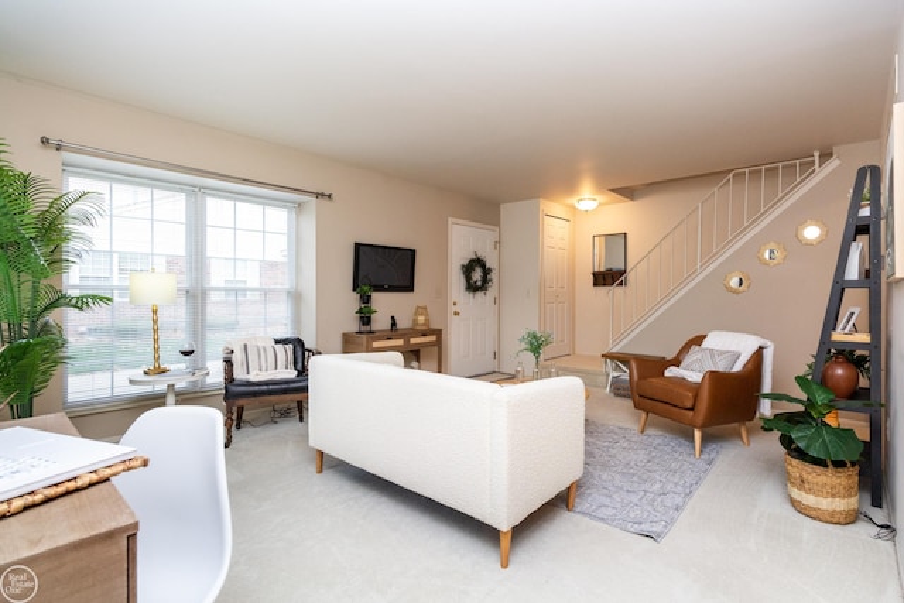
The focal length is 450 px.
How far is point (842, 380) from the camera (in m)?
2.559
